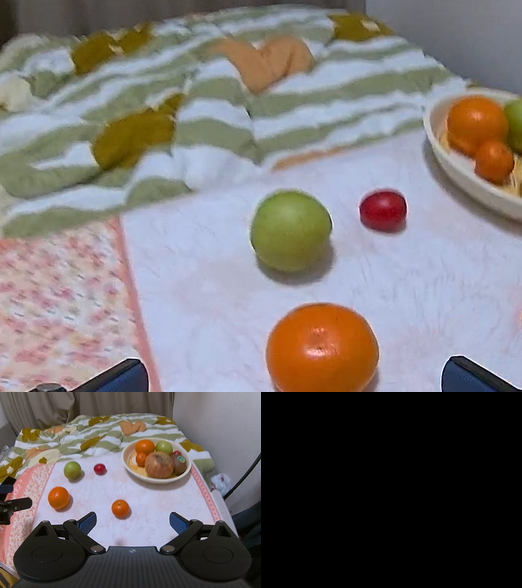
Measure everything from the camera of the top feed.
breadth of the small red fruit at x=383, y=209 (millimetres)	36
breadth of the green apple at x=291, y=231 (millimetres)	53
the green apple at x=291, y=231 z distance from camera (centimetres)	28.3
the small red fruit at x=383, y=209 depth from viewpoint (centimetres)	33.0
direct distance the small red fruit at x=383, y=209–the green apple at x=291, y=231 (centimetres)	8.4
